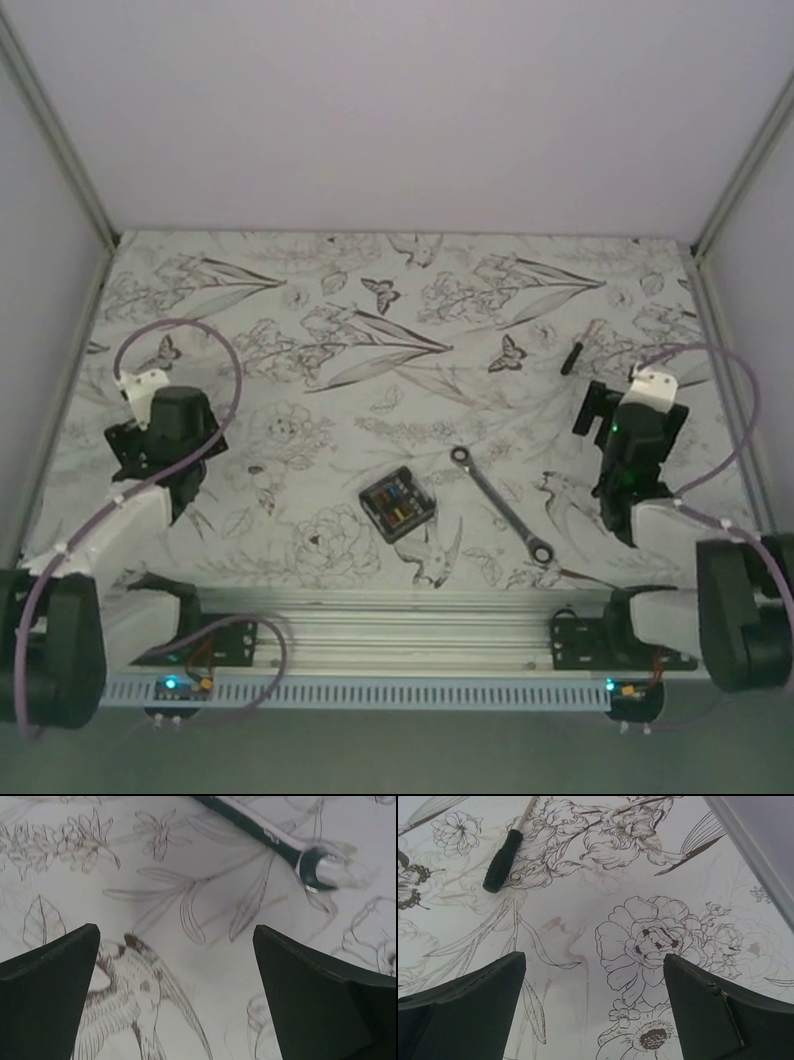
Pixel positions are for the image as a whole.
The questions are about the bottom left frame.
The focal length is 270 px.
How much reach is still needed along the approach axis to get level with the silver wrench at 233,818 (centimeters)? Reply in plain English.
Estimated 8.7 cm.
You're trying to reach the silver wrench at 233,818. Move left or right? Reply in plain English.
right
